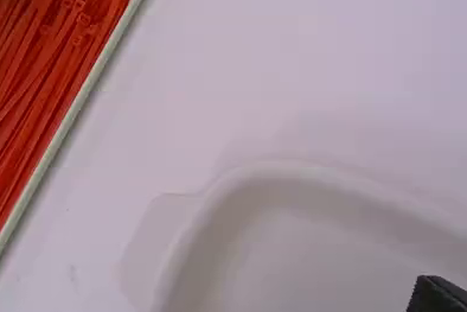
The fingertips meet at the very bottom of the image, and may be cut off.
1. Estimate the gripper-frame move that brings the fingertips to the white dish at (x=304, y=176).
right by 57 mm, then down by 47 mm, then forward by 130 mm
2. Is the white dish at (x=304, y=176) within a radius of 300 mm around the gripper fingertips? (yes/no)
yes
